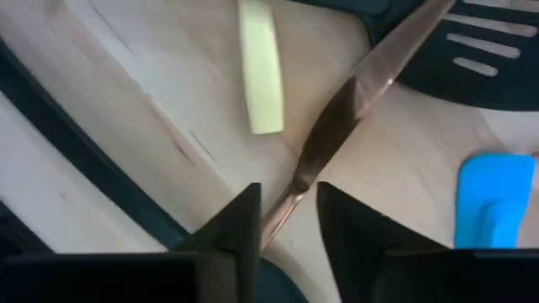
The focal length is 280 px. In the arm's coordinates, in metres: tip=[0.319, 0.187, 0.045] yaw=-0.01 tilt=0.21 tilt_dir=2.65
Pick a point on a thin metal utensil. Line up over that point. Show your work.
Thin metal utensil: pixel (338, 134)
Going straight down, the gripper lands at: (302, 161)
Offset right in the image ~ 0.018 m
Offset up in the image ~ 0.016 m
Image right, in the arm's axes = (cos(yaw), sin(yaw)) = (cos(-0.01), sin(-0.01)) = (1.000, -0.010)
Image up, in the arm's axes = (-sin(yaw), cos(yaw)) = (0.010, 1.000)
Move = offset right * image right + offset up * image up = 0.018 * (1.000, -0.010) + 0.016 * (0.010, 1.000) = (0.018, 0.016) m
Goal = tip + move = (0.319, 0.187) + (0.018, 0.016) = (0.337, 0.203) m
Length of the move = sqrt(0.018**2 + 0.016**2) = 0.024 m
Lined up already (within 0.02 m)? 0.024 >= 0.02, so no
